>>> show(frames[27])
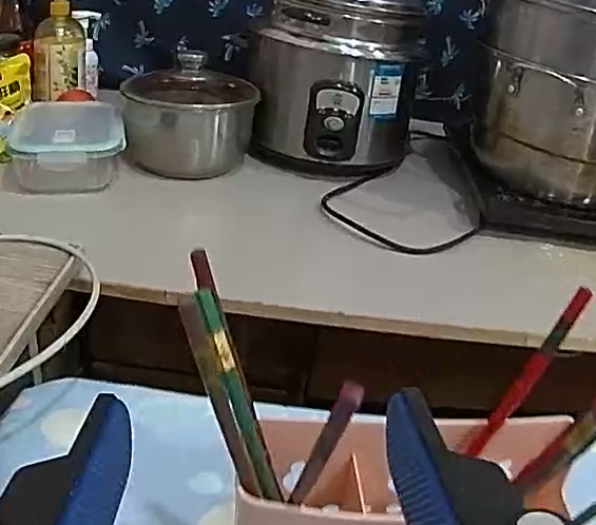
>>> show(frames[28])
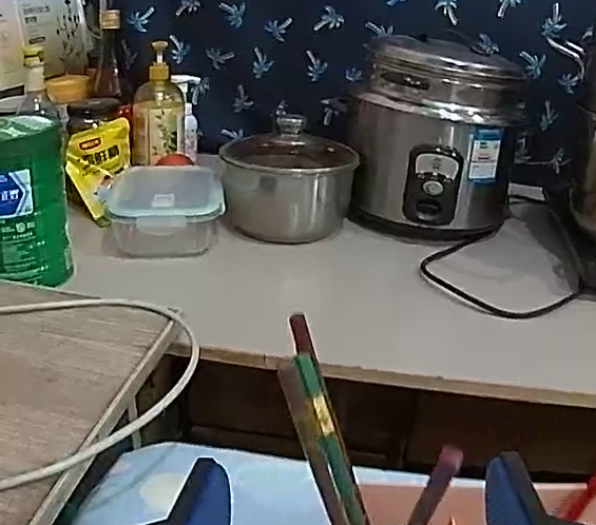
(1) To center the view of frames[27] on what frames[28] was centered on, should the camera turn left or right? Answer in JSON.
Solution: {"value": "left"}
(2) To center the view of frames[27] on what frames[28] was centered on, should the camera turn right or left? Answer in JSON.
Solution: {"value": "left"}
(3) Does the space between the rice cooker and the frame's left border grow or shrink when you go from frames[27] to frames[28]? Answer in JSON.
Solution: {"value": "grow"}
